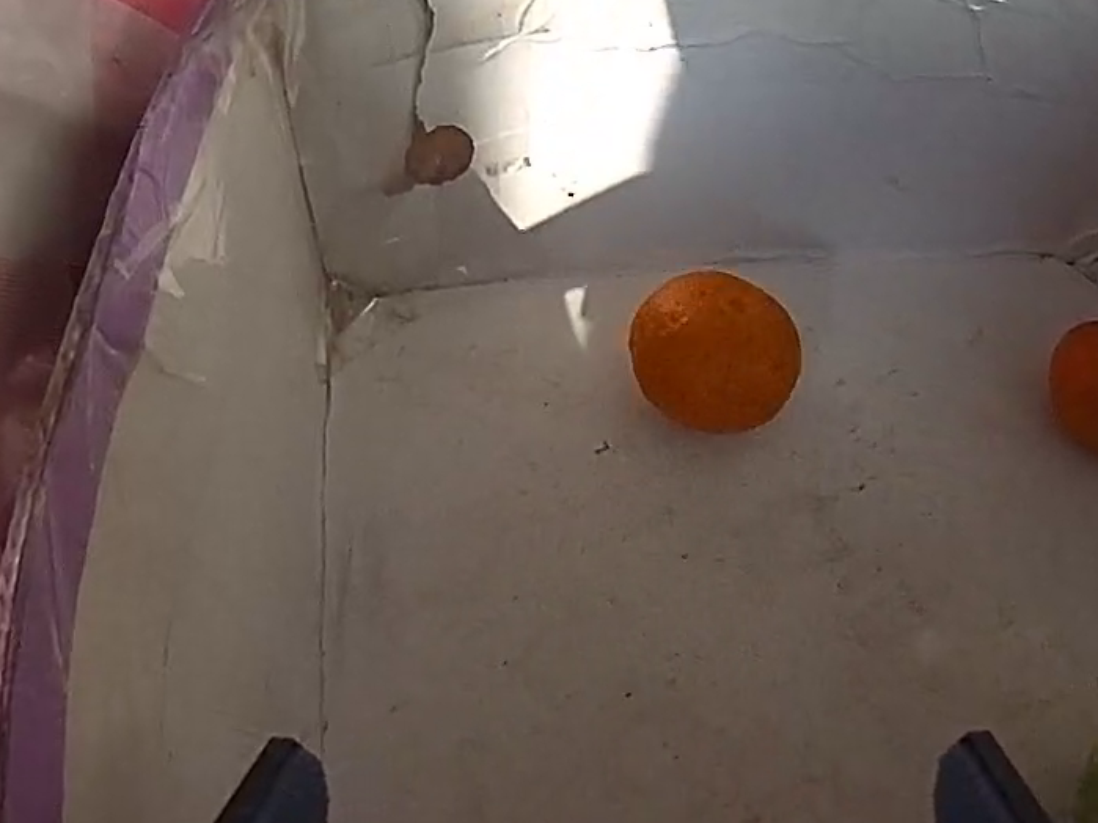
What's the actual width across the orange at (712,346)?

42 mm

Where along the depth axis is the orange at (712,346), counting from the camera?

226 mm

